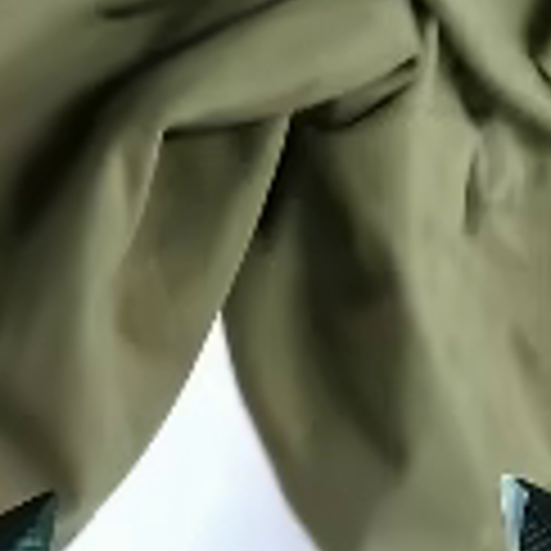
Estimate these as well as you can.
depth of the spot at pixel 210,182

~13.1 in.

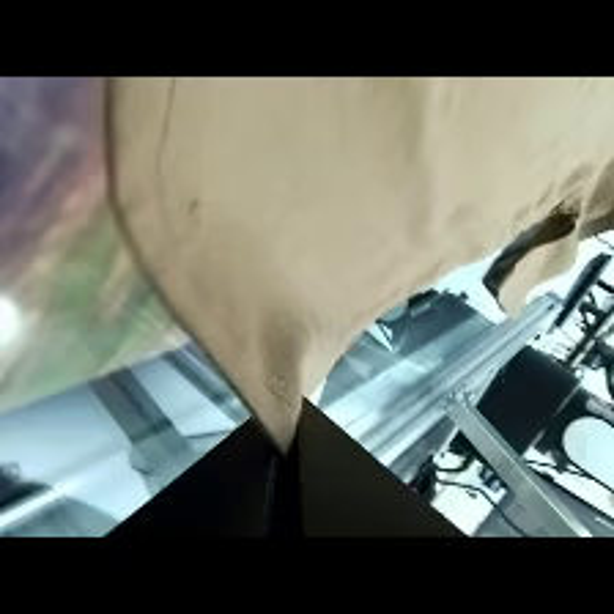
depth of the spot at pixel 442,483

~28.7 in.

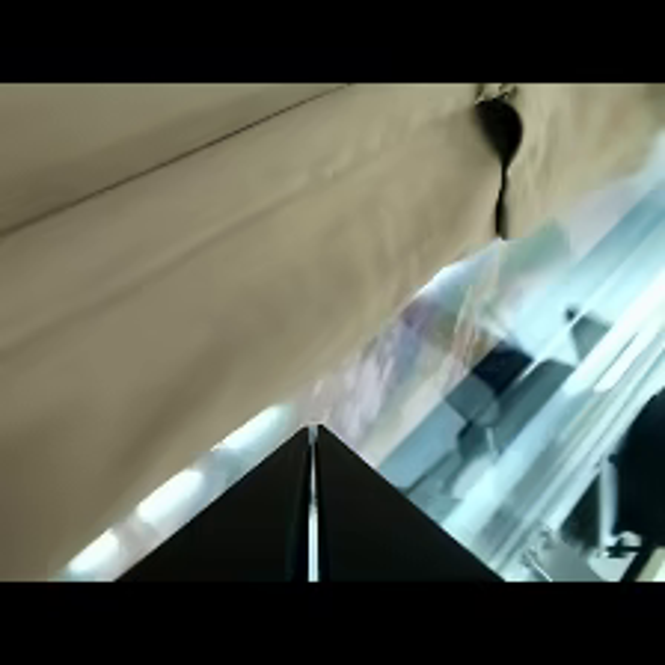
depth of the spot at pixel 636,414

~24.9 in.

